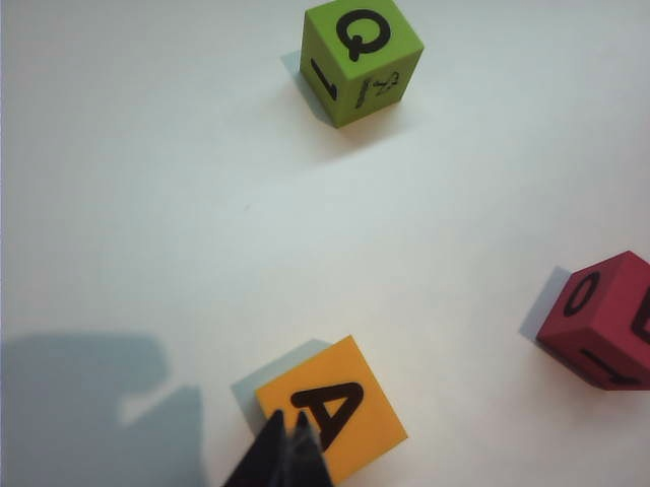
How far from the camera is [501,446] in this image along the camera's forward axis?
252mm

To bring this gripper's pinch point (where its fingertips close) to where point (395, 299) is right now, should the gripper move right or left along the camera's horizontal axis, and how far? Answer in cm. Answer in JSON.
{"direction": "right", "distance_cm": 4.5}

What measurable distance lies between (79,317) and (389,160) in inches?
7.90

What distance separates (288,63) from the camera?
0.310 meters

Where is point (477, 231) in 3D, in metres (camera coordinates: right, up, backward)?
(0.090, 0.008, -0.289)

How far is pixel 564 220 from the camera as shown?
29.9 cm

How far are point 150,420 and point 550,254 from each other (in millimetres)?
250

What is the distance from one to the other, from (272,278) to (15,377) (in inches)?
5.42

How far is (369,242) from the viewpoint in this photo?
27.8 centimetres

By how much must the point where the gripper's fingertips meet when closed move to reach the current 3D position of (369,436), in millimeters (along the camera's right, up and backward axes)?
(24, -44, -102)

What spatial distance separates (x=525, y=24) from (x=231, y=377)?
32.3 centimetres

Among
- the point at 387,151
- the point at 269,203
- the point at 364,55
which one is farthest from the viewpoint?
the point at 387,151

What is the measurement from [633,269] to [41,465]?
0.310 metres

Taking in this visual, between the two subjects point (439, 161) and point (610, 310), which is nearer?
point (610, 310)

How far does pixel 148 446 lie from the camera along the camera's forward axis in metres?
0.231

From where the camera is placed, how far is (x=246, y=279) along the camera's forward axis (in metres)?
0.262

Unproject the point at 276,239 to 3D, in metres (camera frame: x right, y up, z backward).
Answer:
(-0.034, 0.003, -0.272)

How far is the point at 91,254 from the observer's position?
0.256m

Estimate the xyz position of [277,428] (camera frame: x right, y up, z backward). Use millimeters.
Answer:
(-11, -35, -88)

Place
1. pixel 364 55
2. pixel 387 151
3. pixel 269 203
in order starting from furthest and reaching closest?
pixel 387 151, pixel 269 203, pixel 364 55

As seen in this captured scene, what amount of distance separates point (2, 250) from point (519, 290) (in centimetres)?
29.5

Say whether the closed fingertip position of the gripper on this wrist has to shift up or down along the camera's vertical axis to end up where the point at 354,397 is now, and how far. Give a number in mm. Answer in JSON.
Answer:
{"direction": "down", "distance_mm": 29}

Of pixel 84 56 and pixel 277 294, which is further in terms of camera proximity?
pixel 84 56

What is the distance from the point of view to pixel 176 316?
252mm

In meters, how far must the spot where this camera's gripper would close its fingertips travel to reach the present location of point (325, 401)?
0.108

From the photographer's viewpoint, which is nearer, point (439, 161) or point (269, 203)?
point (269, 203)

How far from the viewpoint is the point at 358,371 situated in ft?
0.672
